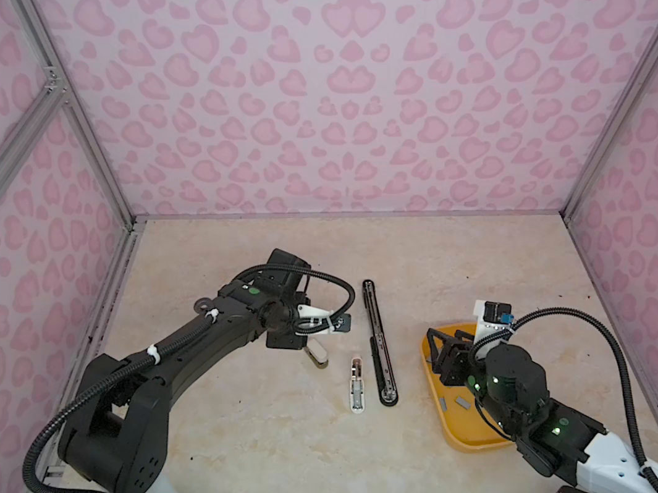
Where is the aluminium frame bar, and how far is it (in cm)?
(49, 93), 91.1 cm
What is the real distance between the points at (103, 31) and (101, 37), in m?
0.015
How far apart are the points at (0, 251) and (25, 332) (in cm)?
16.6
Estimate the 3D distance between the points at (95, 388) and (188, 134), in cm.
74.9
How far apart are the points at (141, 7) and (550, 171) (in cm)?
100.2
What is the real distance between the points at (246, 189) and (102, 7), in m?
0.499
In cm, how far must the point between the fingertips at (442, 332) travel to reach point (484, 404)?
16.5
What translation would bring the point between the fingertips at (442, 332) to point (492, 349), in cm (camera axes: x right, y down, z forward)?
2.2, -0.7, -17.9
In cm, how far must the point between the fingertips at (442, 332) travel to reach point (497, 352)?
18.7
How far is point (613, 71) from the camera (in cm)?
97.3
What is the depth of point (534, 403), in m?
0.587
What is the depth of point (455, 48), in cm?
94.1
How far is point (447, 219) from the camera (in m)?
1.232
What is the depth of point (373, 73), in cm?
97.8
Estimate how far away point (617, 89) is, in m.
1.001
